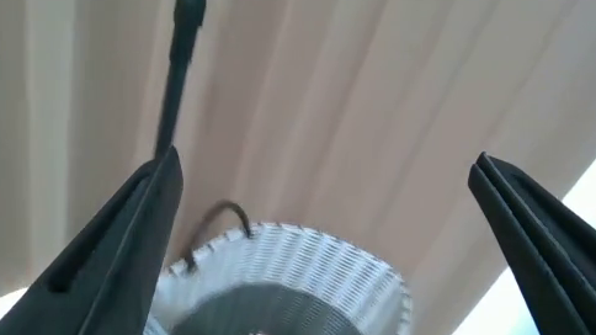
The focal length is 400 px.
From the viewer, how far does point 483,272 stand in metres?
1.011

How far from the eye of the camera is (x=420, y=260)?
3.158ft

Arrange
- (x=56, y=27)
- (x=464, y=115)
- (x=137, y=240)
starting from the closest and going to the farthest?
(x=137, y=240) → (x=56, y=27) → (x=464, y=115)

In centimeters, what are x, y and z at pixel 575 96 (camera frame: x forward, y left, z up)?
(76.7, -53.7, 13.7)

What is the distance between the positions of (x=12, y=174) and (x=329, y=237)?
0.611 m

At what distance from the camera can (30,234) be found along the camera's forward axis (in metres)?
0.821

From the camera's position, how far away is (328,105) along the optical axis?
0.719 m

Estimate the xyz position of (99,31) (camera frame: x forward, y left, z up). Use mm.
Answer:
(618, 303, 208)

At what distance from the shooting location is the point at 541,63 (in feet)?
2.370

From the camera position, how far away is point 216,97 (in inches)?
27.23

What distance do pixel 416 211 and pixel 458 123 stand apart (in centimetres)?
21.4

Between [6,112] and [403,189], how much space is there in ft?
2.462

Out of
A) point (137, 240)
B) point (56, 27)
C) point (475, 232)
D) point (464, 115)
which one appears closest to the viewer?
point (137, 240)

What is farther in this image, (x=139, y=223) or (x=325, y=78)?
(x=325, y=78)

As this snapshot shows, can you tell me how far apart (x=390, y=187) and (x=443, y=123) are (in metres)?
0.165

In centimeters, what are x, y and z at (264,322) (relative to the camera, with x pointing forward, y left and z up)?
(82.9, 7.0, -32.6)

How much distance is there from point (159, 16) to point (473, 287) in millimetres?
972

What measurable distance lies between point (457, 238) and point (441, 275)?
0.129m

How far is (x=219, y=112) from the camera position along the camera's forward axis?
2.314ft

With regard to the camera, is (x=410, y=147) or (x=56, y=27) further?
(x=410, y=147)

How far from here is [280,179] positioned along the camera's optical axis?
78.3cm

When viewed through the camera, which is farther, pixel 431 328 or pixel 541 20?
pixel 431 328

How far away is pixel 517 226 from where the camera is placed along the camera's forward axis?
0.145 meters
